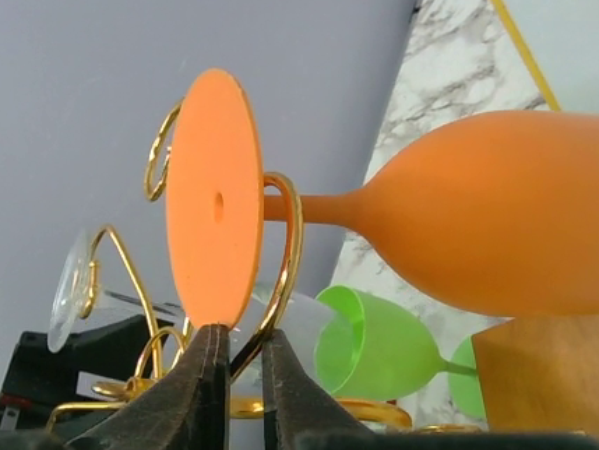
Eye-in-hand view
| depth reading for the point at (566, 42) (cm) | 36 |
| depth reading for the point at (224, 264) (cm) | 15 |
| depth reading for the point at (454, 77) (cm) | 63 |
